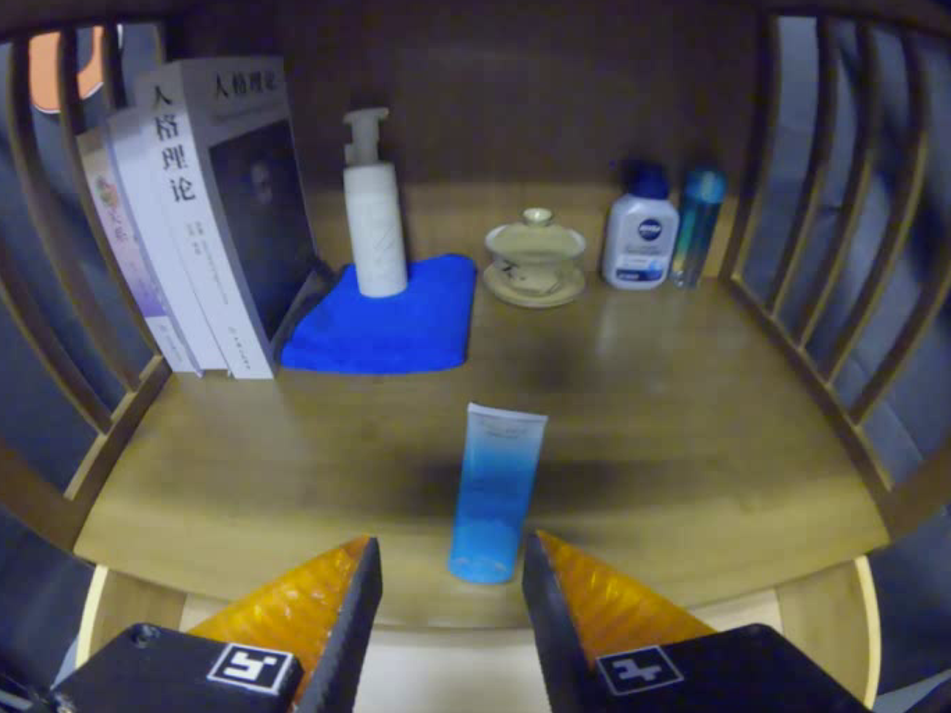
(1) Need to know the nearer one: the open drawer or the blue cloth.
Solution: the open drawer
(2) In the actual world, the blue cloth seen at (388, 325) is how far from the lidded teacup seen at (535, 253)? Answer in m.
Solution: 0.127 metres
(3) would the lidded teacup be more than 0.2 metres across
Reply YES or NO.
Solution: NO
(4) what is distance between the countertop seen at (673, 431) and the white bottle seen at (641, 238)
Answer in m.
Solution: 0.199 metres
(5) Depth estimate for the pump bottle seen at (376, 207), please. Answer in m.
Solution: 0.322 metres
